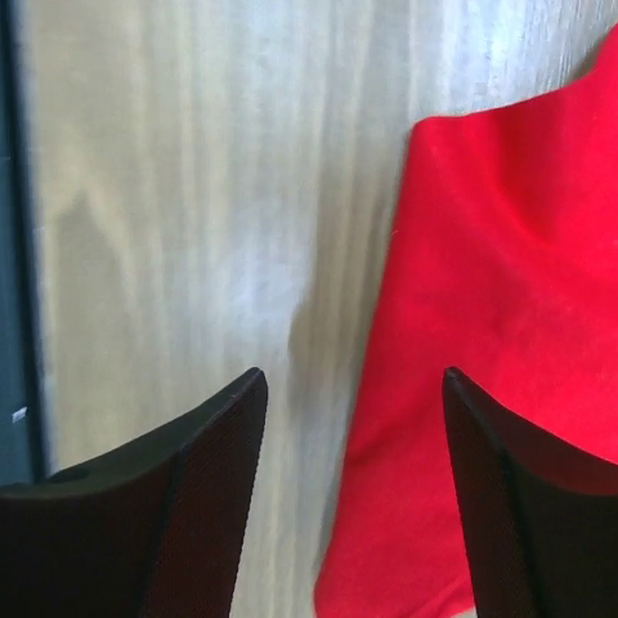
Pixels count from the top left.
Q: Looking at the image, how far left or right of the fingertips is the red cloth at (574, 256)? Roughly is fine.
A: 7cm right, more or less.
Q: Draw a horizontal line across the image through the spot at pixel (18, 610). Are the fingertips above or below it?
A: In the image, the fingertips are above the spot at pixel (18, 610).
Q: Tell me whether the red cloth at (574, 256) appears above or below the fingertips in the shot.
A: The red cloth at (574, 256) appears above the fingertips in the shot.
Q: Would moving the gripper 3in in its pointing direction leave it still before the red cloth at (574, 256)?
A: no
